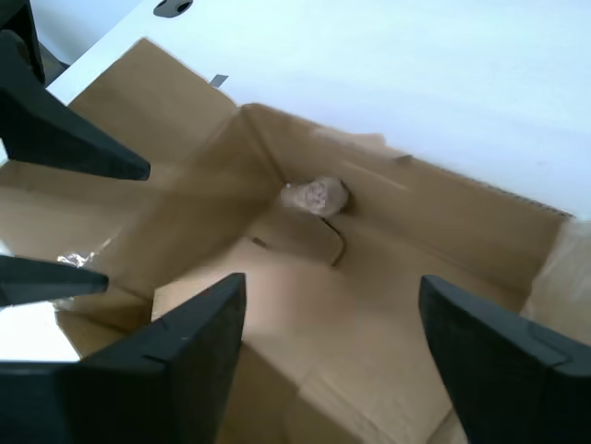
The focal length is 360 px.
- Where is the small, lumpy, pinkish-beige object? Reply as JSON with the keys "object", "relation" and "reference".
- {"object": "small lumpy pinkish-beige object", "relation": "in", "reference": "cardboard box"}
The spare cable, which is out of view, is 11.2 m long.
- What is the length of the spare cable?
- 11.2 m
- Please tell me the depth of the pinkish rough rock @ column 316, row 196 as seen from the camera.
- 314 mm.
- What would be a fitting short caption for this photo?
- Gripper above an open cardboard box
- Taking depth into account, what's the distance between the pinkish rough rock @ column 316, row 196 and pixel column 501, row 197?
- 162 mm.
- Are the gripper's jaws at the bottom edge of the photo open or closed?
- Open
